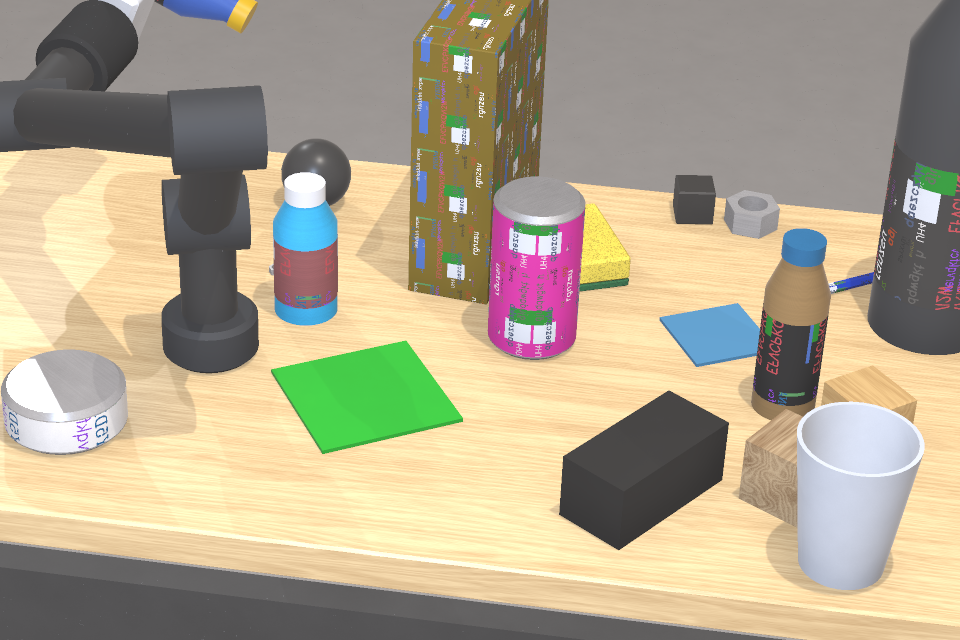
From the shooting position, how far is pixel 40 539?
1.466 meters

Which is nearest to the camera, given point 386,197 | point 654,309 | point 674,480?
point 674,480

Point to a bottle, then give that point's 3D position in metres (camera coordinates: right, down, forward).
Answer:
(793, 328), at (0.217, 0.006, 1.524)

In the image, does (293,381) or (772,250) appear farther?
(772,250)

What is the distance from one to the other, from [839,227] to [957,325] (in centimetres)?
19.3

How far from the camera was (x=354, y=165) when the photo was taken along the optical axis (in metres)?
1.858

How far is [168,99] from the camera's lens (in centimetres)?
138.2

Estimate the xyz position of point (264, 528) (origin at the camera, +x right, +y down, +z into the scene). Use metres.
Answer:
(-0.141, 0.137, 1.448)

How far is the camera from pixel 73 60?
1691mm

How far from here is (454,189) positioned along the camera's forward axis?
5.370ft

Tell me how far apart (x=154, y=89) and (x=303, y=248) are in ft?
7.356

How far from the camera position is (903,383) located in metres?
1.615

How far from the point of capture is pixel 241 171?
144.2 cm

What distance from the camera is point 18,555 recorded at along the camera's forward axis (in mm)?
1217

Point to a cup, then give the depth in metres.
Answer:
(848, 502), 1.367 metres

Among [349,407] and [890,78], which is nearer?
[349,407]

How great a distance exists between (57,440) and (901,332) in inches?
24.56

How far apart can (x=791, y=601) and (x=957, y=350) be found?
1.085 ft

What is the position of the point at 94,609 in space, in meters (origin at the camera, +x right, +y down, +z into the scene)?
(-0.212, 0.159, 1.215)
